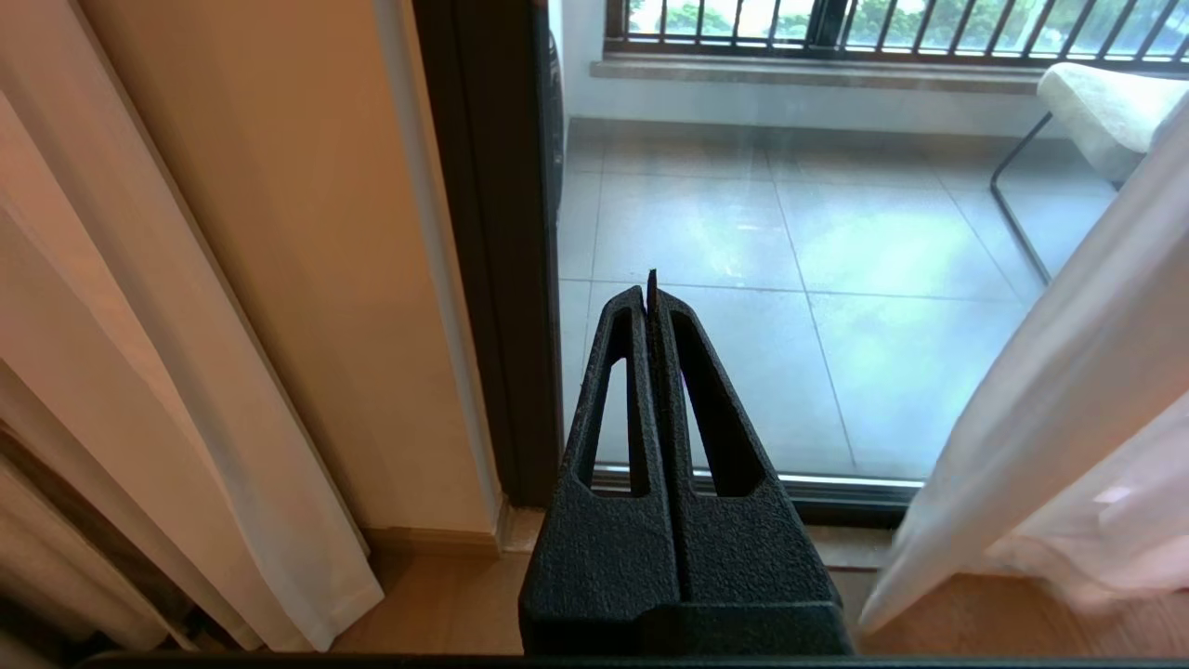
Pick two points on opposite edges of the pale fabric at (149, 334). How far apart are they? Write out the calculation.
Actual size ≈ 19.3 cm
Endpoints: (36, 396), (226, 293)
Size in pixels = √((226 - 36)² + (396 - 293)²) = 216 px
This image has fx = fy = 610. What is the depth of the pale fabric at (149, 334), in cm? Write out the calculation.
Depth = focal length · actual size / size in pixels = 610 · 19.3 / 216 = 54.5 cm
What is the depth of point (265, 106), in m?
0.519
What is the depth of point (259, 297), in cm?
69.3
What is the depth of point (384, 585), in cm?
112.0
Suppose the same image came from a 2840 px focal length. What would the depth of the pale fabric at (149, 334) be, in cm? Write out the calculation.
Depth = focal length · actual size / size in pixels = 2840 · 19.3 / 216 = 253.8 cm
